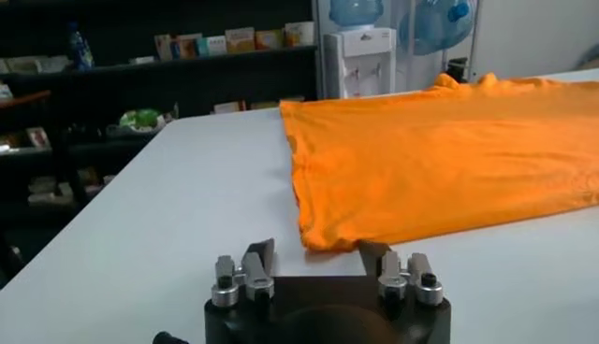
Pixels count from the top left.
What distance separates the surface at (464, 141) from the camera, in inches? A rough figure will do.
I'd say 15 in.
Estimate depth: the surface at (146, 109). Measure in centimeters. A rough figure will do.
The depth is 164 cm.
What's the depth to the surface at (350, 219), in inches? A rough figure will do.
The depth is 10 in.
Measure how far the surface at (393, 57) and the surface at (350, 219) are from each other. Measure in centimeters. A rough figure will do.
Roughly 144 cm.
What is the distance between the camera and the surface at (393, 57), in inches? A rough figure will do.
That's 59 in.
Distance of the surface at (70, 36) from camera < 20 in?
No
